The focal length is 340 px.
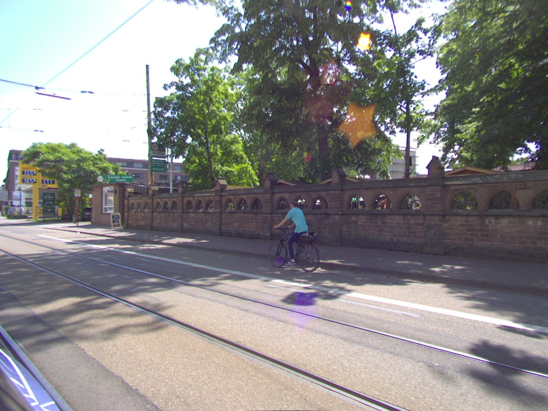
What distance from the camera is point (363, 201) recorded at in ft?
38.3

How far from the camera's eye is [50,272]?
27.5ft

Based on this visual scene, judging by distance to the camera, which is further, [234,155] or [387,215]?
[234,155]

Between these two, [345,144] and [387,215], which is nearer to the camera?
[387,215]

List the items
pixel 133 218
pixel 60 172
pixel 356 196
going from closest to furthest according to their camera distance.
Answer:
pixel 356 196 → pixel 133 218 → pixel 60 172

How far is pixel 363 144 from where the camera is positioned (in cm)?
1726

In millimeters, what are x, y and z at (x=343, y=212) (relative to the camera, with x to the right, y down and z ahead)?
(2491, 260, 12076)

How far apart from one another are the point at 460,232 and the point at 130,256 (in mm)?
10246

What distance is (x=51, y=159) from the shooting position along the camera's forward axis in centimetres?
3663

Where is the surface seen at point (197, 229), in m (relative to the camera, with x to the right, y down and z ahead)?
(-4.04, 1.24, 18.36)

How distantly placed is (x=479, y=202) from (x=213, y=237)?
11.7m

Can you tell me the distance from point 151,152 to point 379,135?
15.2 metres

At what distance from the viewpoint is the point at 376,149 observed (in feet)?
61.0

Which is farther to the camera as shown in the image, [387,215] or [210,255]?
[210,255]

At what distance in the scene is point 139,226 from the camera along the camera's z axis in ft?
75.7

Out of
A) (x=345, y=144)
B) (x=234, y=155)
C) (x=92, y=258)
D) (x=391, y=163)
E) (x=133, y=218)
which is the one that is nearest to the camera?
(x=92, y=258)

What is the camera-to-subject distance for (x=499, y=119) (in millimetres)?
13685

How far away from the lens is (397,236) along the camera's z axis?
34.9 feet

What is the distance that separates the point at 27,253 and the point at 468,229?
14135mm

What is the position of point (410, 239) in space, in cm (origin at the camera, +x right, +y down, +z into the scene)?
(423, 101, 1035)

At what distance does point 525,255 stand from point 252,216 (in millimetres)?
10190

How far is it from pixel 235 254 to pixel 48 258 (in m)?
5.64

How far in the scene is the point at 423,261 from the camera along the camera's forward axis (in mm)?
8997
